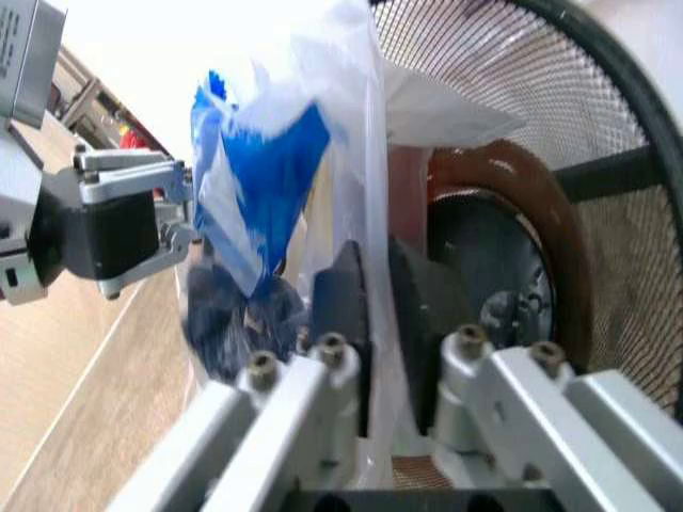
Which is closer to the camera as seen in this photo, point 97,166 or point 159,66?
point 97,166

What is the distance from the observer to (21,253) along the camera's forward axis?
0.141 metres

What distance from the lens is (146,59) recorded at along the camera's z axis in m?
0.627

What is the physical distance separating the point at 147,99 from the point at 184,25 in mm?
222

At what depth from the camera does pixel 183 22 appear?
0.542 metres

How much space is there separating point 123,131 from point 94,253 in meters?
0.827

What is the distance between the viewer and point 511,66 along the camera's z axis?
1.268 ft

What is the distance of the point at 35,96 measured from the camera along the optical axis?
0.481ft

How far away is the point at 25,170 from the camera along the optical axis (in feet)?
0.473

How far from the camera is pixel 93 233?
0.147m

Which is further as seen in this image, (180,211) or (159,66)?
(159,66)

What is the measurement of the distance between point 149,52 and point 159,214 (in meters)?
0.557

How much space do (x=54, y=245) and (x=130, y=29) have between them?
0.577 metres

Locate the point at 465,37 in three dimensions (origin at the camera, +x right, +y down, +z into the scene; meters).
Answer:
(0.140, -0.180, 0.378)

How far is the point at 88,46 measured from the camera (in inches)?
25.98

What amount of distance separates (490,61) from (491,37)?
20 mm

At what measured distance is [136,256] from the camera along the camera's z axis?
0.550 feet

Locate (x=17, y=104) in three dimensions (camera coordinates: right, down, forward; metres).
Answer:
(-0.133, -0.048, 0.143)

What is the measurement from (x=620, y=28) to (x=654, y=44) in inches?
1.50

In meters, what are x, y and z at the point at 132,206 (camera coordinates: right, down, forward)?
(-0.096, -0.018, 0.162)
